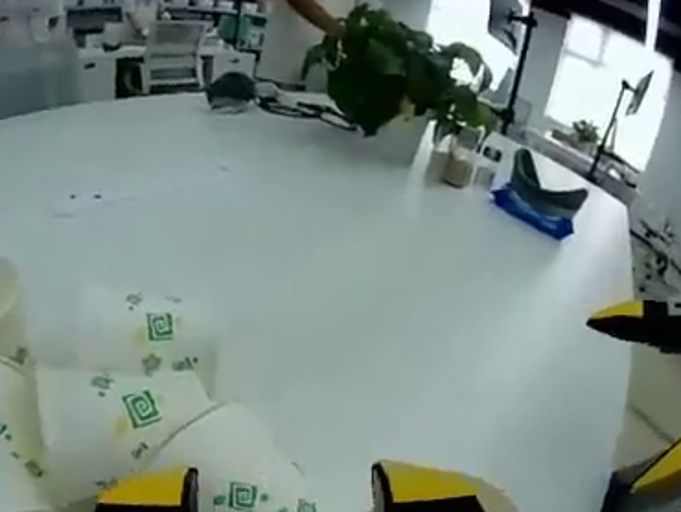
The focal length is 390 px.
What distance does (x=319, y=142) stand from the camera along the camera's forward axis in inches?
30.50

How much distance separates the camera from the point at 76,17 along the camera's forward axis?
10.301ft

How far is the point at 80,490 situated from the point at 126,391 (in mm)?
55

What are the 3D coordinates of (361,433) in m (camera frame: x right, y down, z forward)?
(0.017, 0.116, 0.240)

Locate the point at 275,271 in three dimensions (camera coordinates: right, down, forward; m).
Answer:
(-0.062, 0.015, 0.369)

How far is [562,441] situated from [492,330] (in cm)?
13.7

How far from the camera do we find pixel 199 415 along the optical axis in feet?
0.490

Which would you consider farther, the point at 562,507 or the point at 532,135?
the point at 532,135

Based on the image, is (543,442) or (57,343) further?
(543,442)

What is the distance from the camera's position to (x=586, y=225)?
83.7 centimetres

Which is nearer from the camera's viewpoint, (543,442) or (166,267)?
(543,442)

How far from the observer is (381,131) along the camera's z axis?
2.488 feet

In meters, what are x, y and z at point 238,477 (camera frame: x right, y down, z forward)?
(-0.039, 0.089, 0.135)

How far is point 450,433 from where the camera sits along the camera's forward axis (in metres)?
0.254

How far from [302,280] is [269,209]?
0.482ft

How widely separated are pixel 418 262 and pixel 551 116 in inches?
210.57

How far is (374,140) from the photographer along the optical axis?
78.3 cm

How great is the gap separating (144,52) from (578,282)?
2.851 meters

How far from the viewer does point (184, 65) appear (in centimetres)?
251.5

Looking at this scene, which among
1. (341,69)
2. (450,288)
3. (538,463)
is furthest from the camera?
(341,69)

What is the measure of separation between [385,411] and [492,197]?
61.7 cm

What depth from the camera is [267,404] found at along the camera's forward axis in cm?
24.2

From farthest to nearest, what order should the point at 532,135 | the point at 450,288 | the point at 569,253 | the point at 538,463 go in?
the point at 532,135 > the point at 569,253 > the point at 450,288 > the point at 538,463
